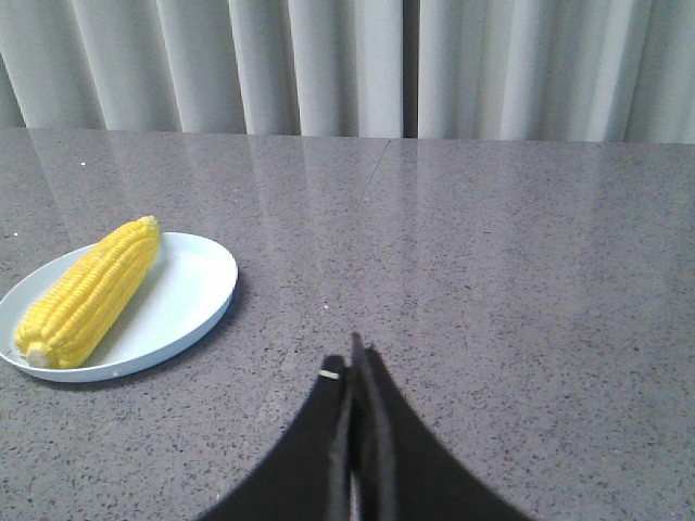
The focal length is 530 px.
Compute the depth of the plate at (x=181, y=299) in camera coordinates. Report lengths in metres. 0.442
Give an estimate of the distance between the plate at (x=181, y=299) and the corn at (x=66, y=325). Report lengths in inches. 3.9
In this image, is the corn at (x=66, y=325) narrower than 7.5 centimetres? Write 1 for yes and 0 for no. 1
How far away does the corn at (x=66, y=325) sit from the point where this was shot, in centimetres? 35.8
